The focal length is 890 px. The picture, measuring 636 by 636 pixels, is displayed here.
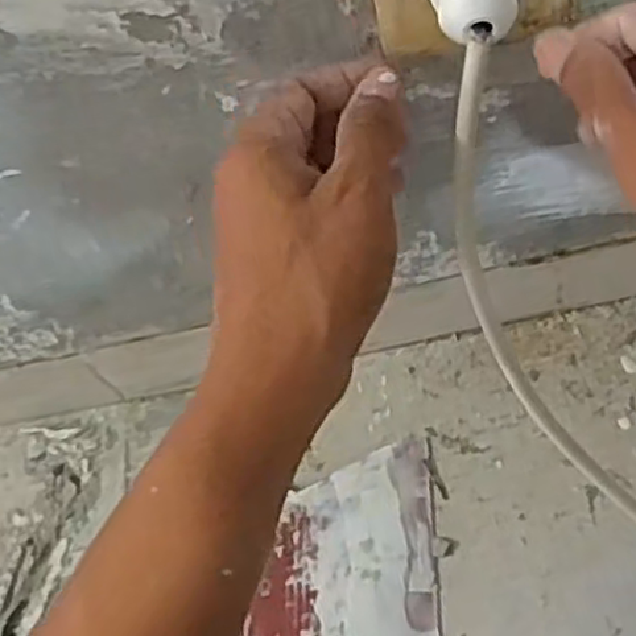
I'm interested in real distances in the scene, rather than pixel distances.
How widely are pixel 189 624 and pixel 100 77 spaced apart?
0.230 m

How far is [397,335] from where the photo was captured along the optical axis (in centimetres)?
67.0

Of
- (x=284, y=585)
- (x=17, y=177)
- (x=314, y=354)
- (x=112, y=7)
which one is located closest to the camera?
(x=314, y=354)

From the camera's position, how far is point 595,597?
1.852 feet

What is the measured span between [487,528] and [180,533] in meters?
0.363

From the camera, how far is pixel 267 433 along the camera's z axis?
29.4 cm

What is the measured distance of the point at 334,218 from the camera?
304 mm

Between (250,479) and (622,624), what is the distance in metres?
0.363

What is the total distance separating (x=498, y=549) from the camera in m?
0.589

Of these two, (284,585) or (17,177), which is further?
(284,585)

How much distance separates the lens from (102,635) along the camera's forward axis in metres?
0.264

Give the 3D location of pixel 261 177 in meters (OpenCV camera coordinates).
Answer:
(-0.019, -0.050, 0.316)

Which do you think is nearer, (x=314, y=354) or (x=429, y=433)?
(x=314, y=354)

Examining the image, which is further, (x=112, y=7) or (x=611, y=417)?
(x=611, y=417)

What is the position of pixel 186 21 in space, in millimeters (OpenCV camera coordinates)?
(-54, -122, 364)

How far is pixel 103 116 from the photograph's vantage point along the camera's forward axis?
41.3 cm

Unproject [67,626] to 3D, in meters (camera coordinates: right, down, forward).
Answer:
(-0.067, 0.084, 0.270)

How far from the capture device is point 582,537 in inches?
22.84

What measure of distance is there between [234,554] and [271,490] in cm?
2.3

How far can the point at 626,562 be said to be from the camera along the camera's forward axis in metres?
0.567

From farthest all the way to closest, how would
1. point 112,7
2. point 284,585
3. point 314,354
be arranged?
point 284,585 > point 112,7 > point 314,354

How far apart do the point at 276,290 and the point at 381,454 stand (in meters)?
0.351

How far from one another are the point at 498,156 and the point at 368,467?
0.258 meters
